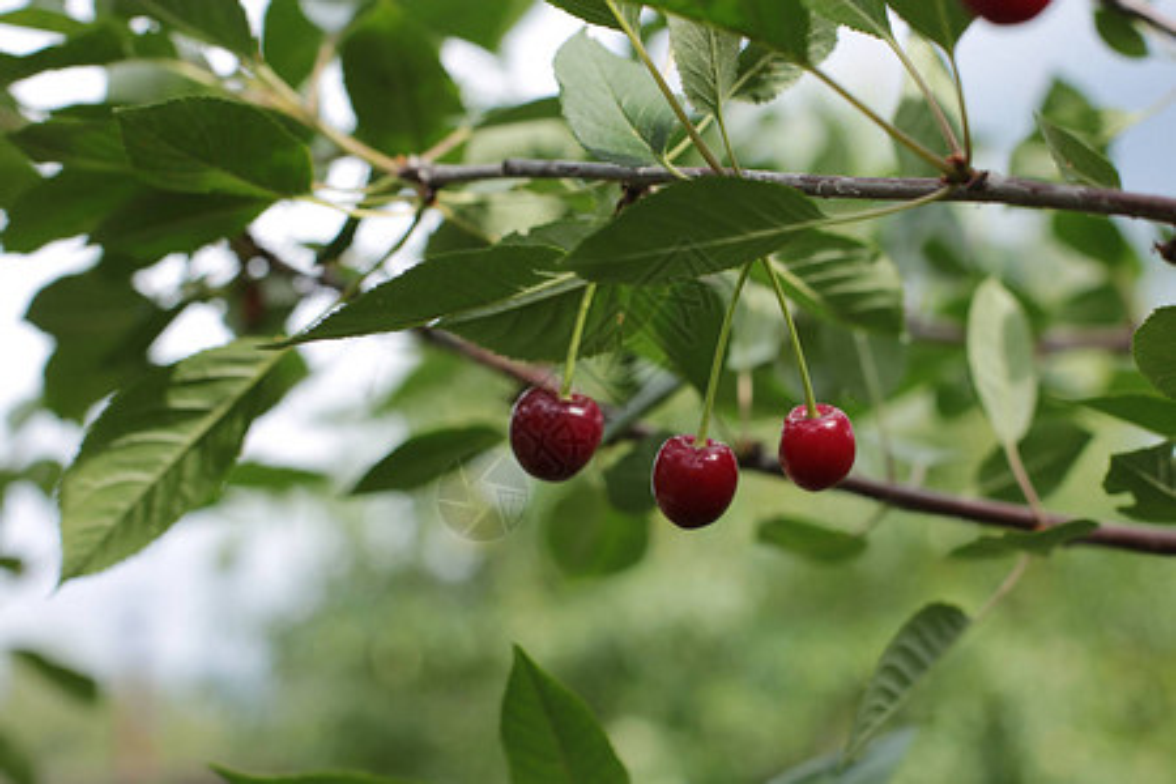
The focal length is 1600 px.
Work out how far the green leaf @ (442,291) is from the camera's viewpoint. -> 315 mm
What's nearer the camera in this picture, the cherry stem @ (719,356) or the surface at (79,482)? -> The cherry stem @ (719,356)
what depth is the surface at (892,1) at -> 317 mm
Find the real distance, not the image one, between the cherry stem @ (719,356) and the green leaf @ (442,291). -> 68 mm
what depth is the red cherry @ (693,482) at -> 340 mm
Does the surface at (194,427) lie farther from the camera than the cherry @ (555,432)? (yes/no) -> Yes
Give me the depth of the surface at (1174,442). -> 389 mm
What distance is there between the red cherry @ (693,482) and the cherry @ (555,432)? -> 32 mm
